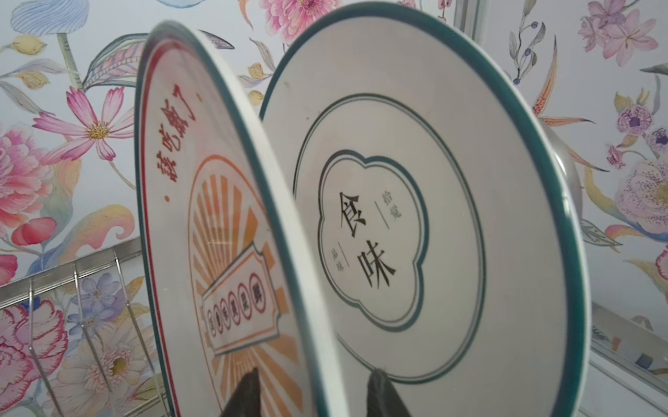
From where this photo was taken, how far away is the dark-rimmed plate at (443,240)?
The depth is 0.143 m.
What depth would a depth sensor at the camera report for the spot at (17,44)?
0.294 m from the camera.
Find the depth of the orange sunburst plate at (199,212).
0.145 m from the camera.
